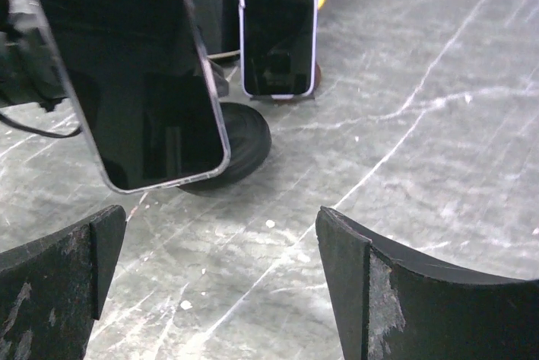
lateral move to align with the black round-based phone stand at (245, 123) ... right: 17mm
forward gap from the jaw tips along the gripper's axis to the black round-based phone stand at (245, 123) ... 137mm
